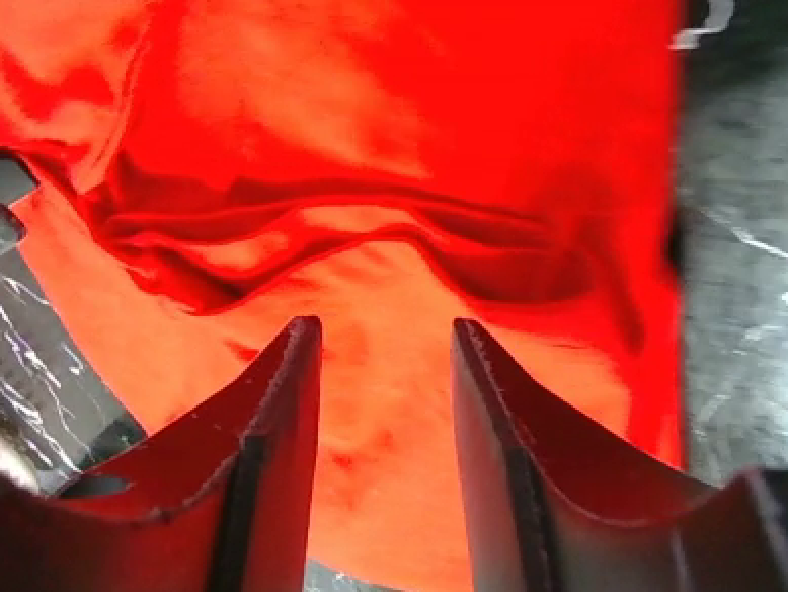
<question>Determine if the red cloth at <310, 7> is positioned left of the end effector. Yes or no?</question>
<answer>yes</answer>
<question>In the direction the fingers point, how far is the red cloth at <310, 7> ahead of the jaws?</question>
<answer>4.1 cm</answer>
